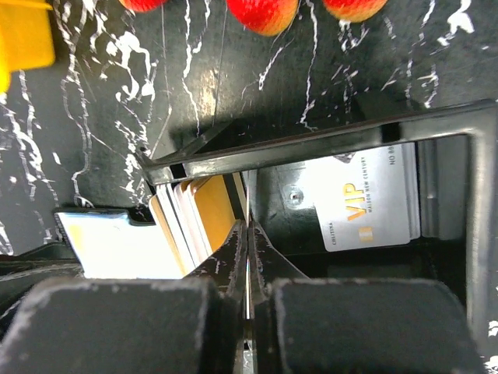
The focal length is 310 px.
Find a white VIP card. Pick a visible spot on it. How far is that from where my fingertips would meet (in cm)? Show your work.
Where the fingertips would meet: pixel (248, 230), depth ≈ 14.9 cm
White VIP card: pixel (360, 199), depth ≈ 19.5 cm
Forward = object depth − fingertip depth = 19.5 − 14.9 = 4.6 cm
Right of the fingertips ≈ 7.1 cm
Down from the fingertips ≈ -1.4 cm
Total distance = √(forward² + right² + down²) = √(4.6² + 7.1² + (-1.4)²) = 8.6 cm
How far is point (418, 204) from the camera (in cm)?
19.0
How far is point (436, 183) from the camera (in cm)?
17.7
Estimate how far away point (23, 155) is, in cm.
25.5
